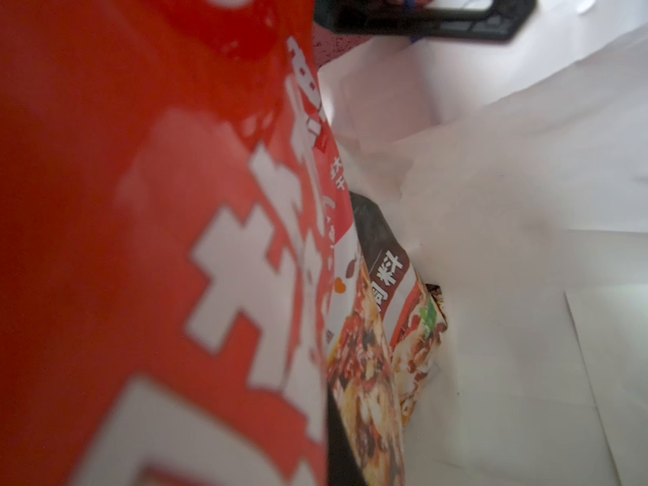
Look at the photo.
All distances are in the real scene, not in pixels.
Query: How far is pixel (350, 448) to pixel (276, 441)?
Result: My estimate is 2.5 cm.
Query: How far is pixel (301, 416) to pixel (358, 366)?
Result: My estimate is 7.8 cm.
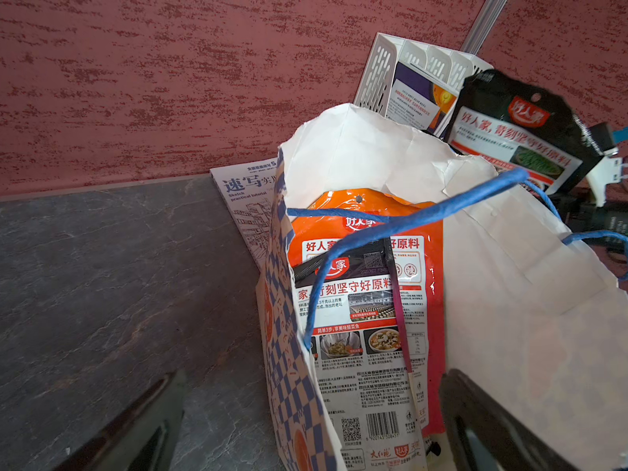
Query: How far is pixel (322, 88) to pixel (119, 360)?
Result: My estimate is 57.7 cm.
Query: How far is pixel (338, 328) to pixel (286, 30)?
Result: My estimate is 47.7 cm.
